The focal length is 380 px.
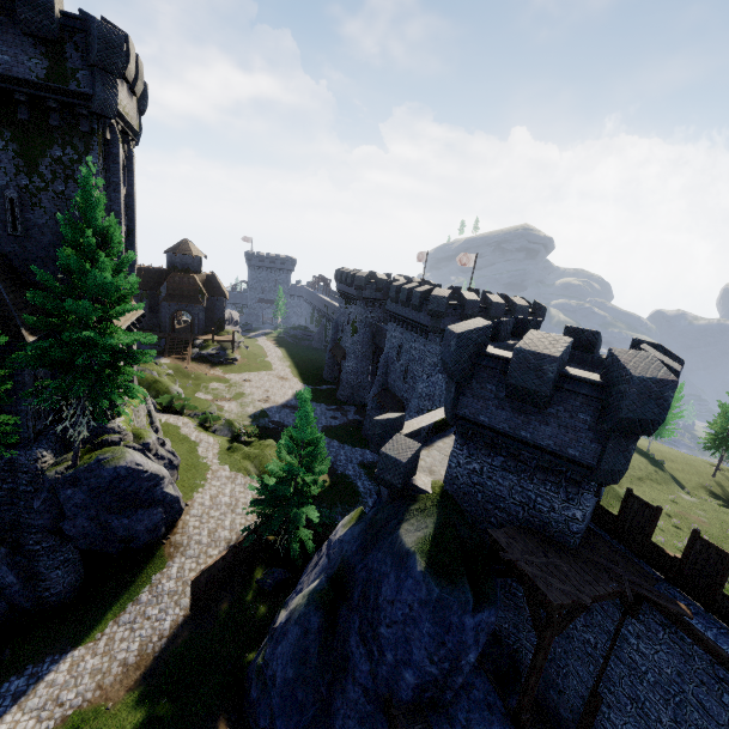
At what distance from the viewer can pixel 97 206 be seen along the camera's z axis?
1524 cm

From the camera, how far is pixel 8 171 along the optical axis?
18.0m

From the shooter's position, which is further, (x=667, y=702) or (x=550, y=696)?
(x=550, y=696)

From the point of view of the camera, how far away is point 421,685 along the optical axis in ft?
40.5

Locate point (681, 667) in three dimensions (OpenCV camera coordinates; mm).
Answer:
(8939, 8560, 10986)

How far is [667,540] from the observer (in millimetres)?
32673

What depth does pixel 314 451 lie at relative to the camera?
21805mm

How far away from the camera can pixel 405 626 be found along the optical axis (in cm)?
1293

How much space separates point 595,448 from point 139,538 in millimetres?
22417

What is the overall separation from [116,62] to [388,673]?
27987 mm

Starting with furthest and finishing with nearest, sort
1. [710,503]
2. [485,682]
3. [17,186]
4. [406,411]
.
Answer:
[710,503] > [406,411] > [17,186] > [485,682]

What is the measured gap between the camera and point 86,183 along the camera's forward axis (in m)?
15.0

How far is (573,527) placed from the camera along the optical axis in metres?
12.8

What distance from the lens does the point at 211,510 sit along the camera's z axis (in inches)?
980

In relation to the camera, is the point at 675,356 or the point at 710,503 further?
the point at 710,503

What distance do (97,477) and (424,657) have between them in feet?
53.1

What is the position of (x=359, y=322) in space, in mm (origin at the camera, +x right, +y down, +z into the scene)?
(-700, -5519, 50949)

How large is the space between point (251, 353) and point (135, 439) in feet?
144

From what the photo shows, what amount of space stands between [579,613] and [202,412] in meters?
33.9

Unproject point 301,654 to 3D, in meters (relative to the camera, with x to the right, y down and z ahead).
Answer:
(-2.55, 11.58, 15.22)

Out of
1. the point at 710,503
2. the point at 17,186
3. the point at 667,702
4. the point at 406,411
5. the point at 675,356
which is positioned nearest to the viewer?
the point at 667,702

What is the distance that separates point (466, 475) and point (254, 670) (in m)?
12.7

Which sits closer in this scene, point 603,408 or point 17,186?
point 603,408
